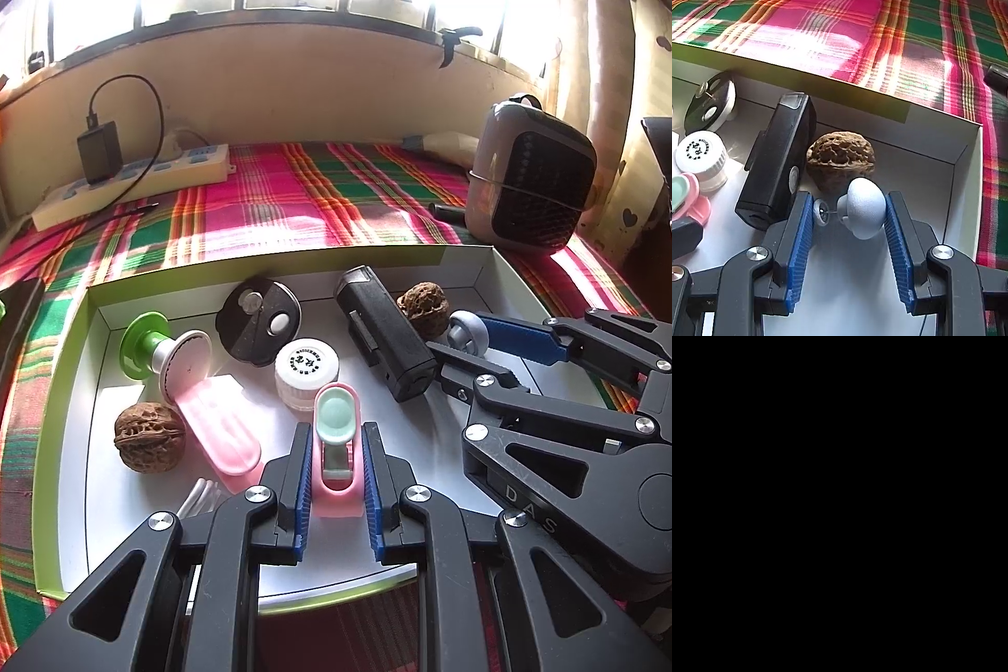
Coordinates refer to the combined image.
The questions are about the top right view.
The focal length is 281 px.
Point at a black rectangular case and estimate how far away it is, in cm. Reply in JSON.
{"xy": [780, 161], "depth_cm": 11.2}
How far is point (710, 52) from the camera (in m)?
0.15
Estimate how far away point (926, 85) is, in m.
0.20
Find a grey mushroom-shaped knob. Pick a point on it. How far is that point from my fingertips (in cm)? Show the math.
Where the fingertips would meet: at (848, 205), depth ≈ 12.9 cm
Grey mushroom-shaped knob: at (864, 207), depth ≈ 10.3 cm
Forward = object depth − fingertip depth = 10.3 − 12.9 = -2.6 cm
Right of the fingertips ≈ 0.6 cm
Down from the fingertips ≈ -0.7 cm
Distance = √(forward² + right² + down²) = √((-2.6)² + 0.6² + (-0.7)²) = 2.8 cm
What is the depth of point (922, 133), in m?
0.14
